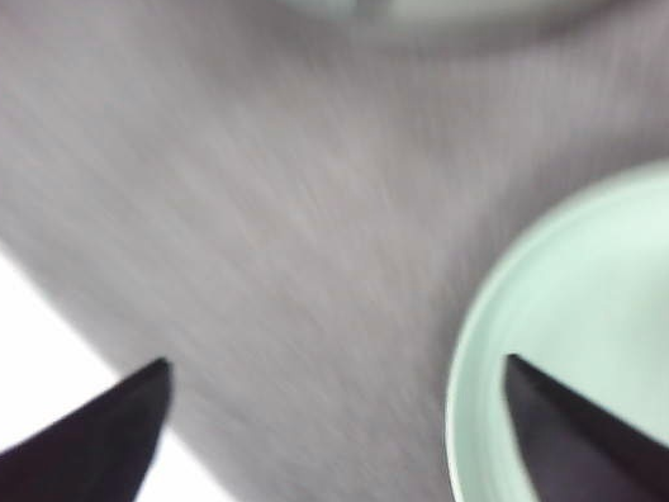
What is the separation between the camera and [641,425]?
22.3cm

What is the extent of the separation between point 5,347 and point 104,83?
14.8 centimetres

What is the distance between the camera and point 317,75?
282 mm

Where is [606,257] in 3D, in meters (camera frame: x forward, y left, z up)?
(0.232, -0.110, -0.003)

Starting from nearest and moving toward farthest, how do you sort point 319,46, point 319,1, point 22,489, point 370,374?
point 22,489 < point 319,1 < point 370,374 < point 319,46

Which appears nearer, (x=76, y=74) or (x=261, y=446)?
(x=261, y=446)

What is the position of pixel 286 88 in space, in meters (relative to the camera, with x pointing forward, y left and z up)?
(0.285, 0.024, 0.081)

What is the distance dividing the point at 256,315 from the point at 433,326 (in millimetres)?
83

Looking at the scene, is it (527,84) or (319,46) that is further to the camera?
(319,46)

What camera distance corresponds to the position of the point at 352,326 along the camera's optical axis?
26.2 cm

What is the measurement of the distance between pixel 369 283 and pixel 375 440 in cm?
6.9

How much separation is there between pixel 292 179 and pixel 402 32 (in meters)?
0.09

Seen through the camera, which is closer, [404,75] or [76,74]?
[404,75]

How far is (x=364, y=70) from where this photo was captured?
10.89 inches

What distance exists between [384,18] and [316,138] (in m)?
0.07

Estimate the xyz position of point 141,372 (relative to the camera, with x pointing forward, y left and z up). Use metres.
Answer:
(0.116, 0.039, -0.024)

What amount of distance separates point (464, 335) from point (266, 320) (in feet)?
0.31

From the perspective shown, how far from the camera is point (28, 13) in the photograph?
32.4 cm

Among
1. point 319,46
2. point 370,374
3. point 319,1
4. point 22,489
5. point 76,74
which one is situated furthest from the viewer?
point 76,74

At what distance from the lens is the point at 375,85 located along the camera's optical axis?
0.900ft

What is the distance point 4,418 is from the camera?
0.968ft

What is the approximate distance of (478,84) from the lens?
0.26 m

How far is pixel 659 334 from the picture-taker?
0.742 feet
